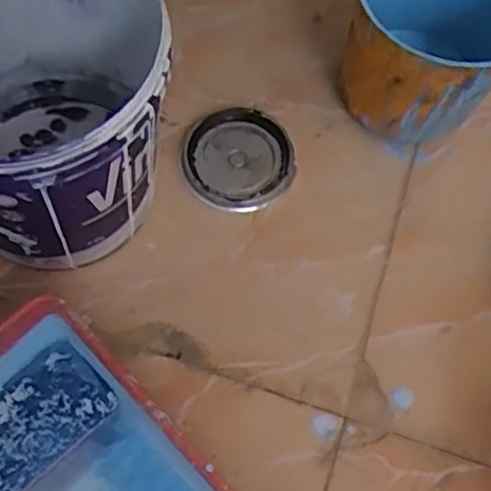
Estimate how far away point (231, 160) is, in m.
0.577
